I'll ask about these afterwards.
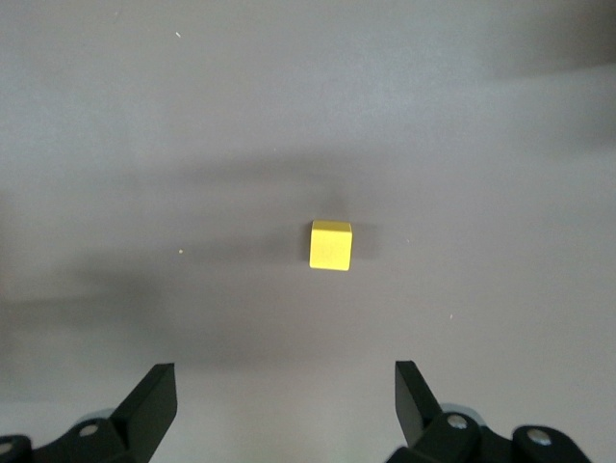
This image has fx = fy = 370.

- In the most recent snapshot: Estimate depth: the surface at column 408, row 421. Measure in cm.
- 13.3 centimeters
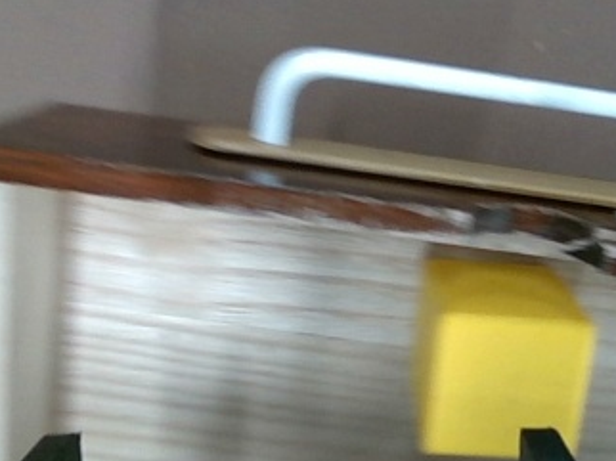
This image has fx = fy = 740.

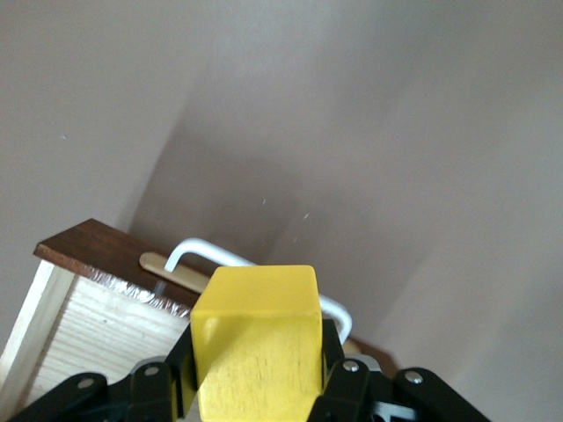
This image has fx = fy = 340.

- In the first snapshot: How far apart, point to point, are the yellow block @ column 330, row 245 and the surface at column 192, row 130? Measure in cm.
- 22.8 centimeters
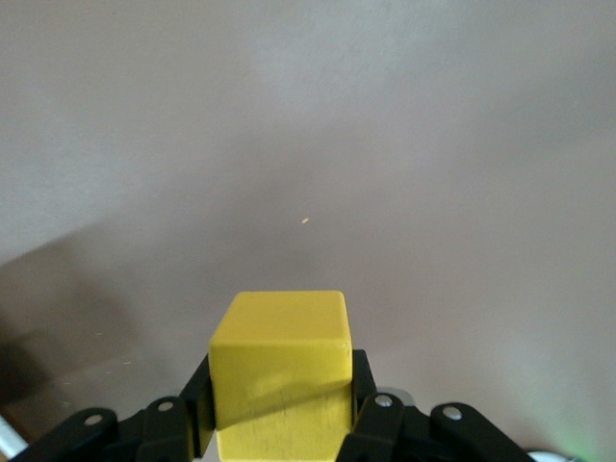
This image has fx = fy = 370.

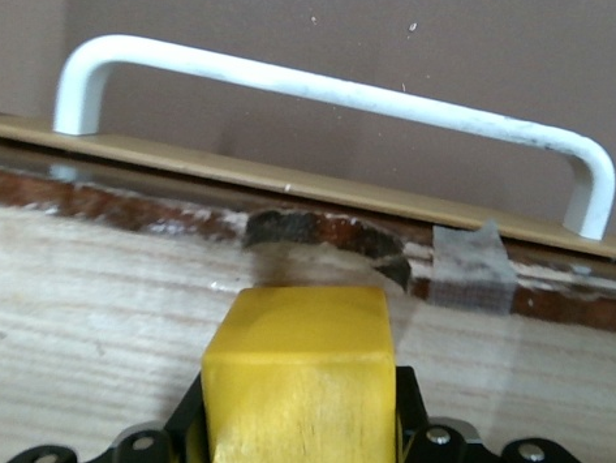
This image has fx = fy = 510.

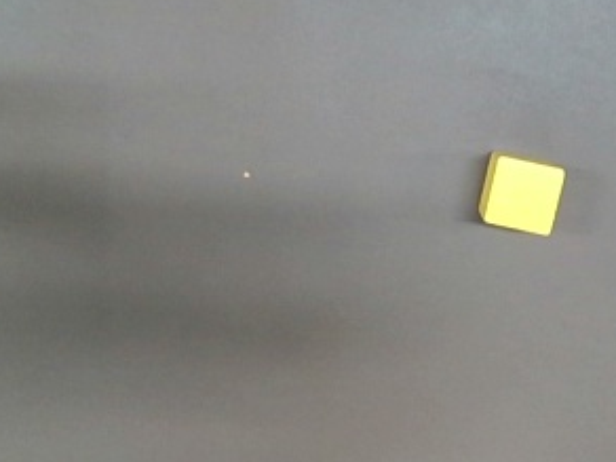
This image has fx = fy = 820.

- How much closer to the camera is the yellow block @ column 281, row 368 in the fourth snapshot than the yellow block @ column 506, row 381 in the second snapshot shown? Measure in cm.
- 9.8 centimeters
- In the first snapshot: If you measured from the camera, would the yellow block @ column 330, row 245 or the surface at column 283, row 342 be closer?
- the yellow block @ column 330, row 245
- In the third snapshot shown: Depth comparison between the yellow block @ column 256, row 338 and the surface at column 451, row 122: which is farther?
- the surface at column 451, row 122
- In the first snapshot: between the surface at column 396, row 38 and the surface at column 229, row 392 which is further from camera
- the surface at column 229, row 392
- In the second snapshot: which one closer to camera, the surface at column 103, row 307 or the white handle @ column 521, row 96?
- the white handle @ column 521, row 96
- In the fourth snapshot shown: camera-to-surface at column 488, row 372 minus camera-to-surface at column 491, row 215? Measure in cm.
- 7.8 centimeters
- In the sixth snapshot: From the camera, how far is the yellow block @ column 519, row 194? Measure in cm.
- 57.6 centimeters
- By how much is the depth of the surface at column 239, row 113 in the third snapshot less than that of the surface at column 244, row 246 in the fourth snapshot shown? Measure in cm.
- 5.8 centimeters
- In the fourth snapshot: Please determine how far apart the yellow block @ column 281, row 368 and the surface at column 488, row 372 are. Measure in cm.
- 47.7 centimeters
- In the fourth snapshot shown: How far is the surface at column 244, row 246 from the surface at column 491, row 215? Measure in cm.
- 28.8 centimeters
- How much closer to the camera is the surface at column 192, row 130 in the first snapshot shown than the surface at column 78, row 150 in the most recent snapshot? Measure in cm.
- 18.8 centimeters
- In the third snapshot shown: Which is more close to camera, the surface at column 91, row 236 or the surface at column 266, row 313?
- the surface at column 266, row 313
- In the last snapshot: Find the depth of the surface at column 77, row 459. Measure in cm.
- 71.0 centimeters
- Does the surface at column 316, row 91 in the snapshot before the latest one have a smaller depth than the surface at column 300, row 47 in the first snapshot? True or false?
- true
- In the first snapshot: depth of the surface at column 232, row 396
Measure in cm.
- 58.4 centimeters
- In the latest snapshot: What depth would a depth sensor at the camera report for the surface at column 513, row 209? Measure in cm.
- 57.8 centimeters
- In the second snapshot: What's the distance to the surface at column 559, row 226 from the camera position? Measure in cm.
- 20.7 centimeters
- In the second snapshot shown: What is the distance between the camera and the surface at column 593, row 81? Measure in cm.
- 36.0 centimeters
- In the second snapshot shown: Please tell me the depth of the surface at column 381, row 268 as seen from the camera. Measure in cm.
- 27.0 centimeters
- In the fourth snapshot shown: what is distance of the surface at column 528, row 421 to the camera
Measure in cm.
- 53.6 centimeters
